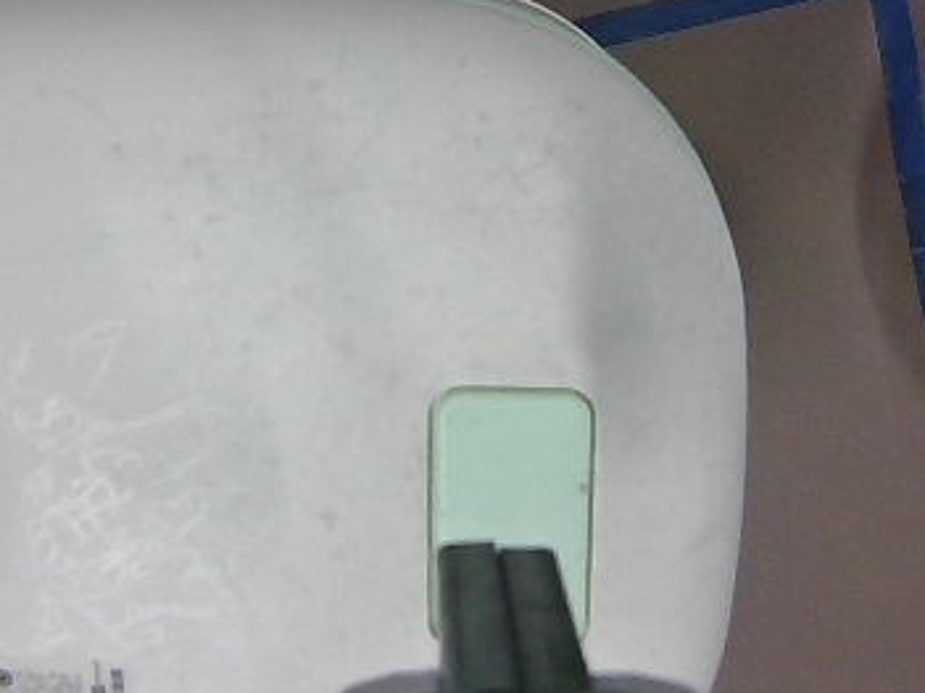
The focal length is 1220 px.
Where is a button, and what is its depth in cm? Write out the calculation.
Location: (512, 462)
Endpoints: (428, 512), (591, 512)
Size in pixels = 591 - 428 = 163 px
Real size: about 2.6 cm
Distance = focal length * real size / size in pixels = 1220 * 2.6 / 163 = 19.5 cm
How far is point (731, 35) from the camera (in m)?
0.36
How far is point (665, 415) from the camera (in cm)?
19.2
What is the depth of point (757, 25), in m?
0.36
